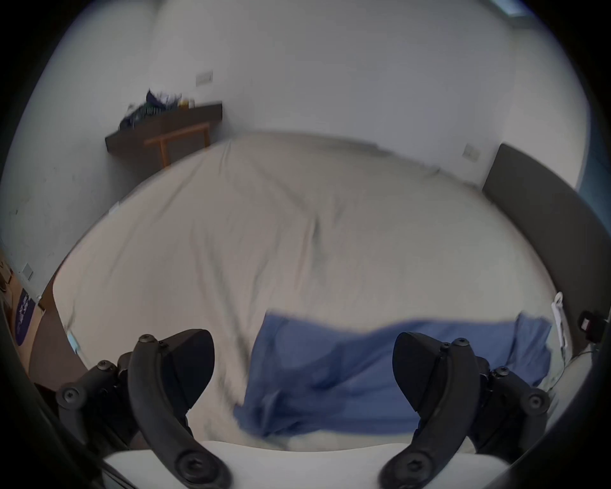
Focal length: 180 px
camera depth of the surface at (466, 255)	41.2cm
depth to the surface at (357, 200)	53.1cm
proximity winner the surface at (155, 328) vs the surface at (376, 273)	the surface at (155, 328)
